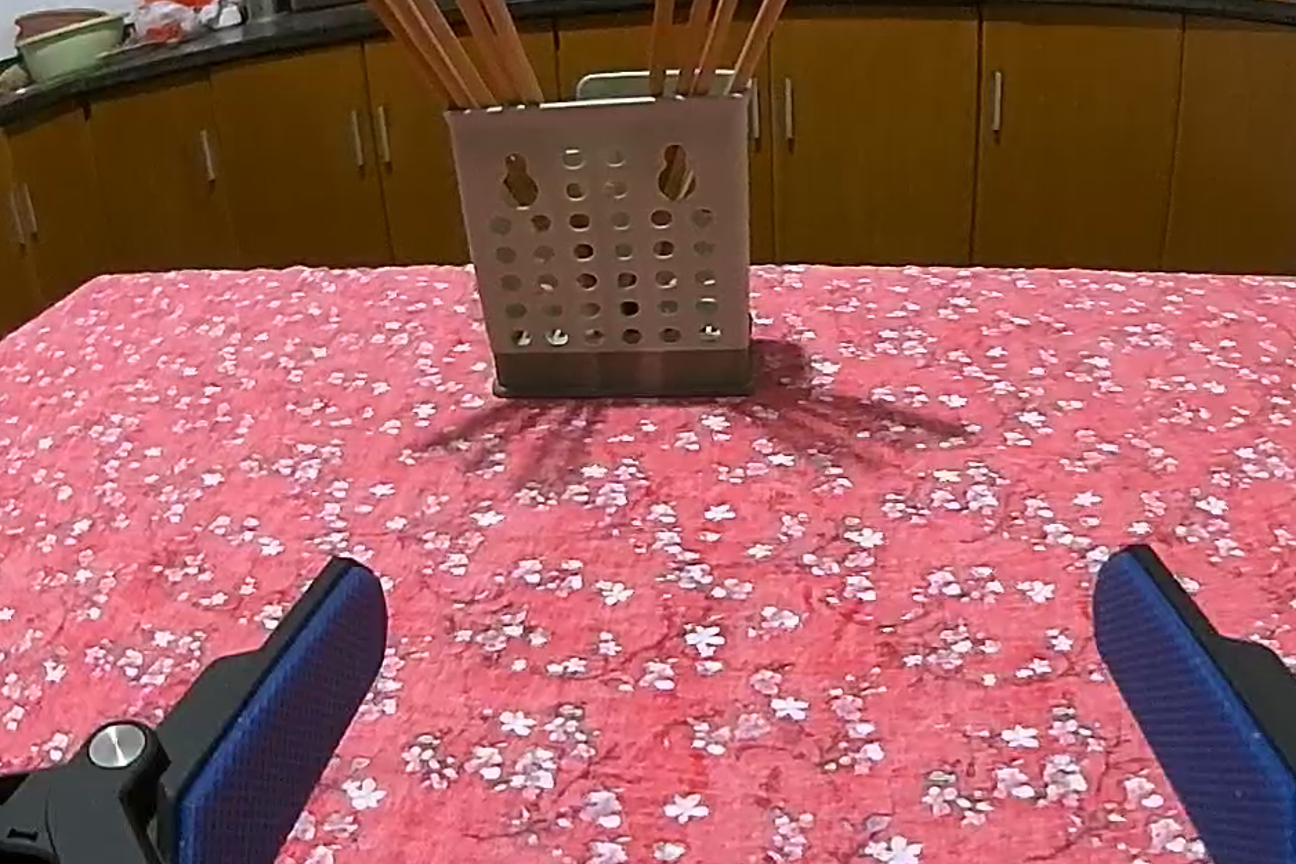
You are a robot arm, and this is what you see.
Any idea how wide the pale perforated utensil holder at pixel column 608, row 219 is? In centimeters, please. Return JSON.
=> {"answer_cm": 12.9}
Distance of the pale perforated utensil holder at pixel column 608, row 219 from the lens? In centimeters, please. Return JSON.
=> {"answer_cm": 37.3}
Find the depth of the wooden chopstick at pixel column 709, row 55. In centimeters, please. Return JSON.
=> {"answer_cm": 33.7}
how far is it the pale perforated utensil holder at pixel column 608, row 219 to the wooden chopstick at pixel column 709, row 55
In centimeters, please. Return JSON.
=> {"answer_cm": 8.6}
